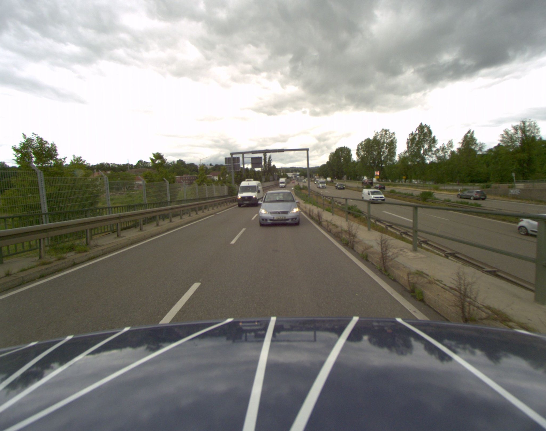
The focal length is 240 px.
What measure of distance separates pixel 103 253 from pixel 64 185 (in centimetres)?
381

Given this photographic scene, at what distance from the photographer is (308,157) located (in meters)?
34.7

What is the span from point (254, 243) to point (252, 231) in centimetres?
230

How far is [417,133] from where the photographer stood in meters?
75.2

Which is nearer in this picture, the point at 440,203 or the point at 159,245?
the point at 159,245

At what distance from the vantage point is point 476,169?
6140cm

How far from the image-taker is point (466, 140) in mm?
58726

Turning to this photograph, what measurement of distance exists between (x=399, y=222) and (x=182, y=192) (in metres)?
17.9

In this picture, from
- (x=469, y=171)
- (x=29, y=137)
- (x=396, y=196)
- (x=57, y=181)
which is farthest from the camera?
(x=469, y=171)

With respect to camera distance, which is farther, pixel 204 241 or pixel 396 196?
pixel 396 196

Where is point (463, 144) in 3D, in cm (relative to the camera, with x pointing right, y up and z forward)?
(4835, 1799, 6029)

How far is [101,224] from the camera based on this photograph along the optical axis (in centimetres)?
725

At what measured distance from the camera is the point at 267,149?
3494 centimetres

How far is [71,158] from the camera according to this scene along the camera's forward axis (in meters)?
9.16

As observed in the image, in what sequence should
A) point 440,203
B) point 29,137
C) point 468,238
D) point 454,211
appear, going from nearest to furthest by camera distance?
point 29,137
point 468,238
point 454,211
point 440,203

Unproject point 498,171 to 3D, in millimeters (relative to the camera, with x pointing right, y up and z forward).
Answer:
(49764, 9764, 52991)

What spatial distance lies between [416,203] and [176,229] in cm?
3257

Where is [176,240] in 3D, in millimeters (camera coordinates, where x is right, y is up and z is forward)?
(-3481, -889, 8878)

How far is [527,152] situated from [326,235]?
62.1m

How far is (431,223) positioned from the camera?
20.8 m

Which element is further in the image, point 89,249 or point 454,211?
point 454,211

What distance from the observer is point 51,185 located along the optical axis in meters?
8.38

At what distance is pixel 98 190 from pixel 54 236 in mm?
4165
